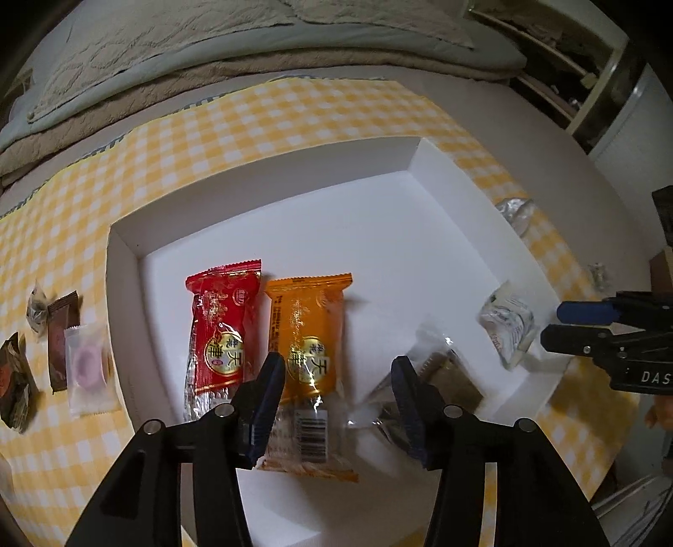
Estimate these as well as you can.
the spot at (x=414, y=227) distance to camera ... 0.203 m.
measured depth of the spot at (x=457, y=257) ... 0.197 m.
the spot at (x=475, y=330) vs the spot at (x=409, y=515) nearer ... The spot at (x=409, y=515).
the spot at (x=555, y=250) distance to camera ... 0.224 m.
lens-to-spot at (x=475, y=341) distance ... 0.166 m.
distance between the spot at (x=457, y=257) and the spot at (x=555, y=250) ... 0.159 m.
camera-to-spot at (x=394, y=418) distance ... 0.140 m.
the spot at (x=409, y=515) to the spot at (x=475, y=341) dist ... 0.126 m.
